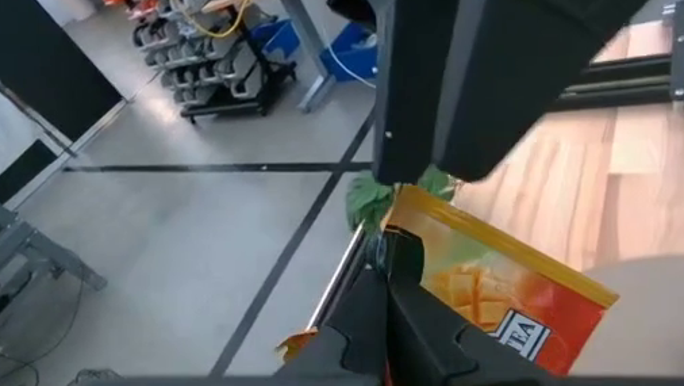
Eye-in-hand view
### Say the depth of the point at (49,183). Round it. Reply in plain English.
Approximately 4.2m.

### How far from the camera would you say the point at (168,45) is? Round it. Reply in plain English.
It's roughly 3.0m from the lens.

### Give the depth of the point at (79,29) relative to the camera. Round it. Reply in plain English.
It's about 4.9m away.

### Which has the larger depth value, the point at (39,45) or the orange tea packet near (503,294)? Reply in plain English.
Looks like the point at (39,45).

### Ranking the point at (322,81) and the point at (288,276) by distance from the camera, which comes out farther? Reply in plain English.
The point at (322,81) is deeper.

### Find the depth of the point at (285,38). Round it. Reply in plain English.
Around 3.5m.

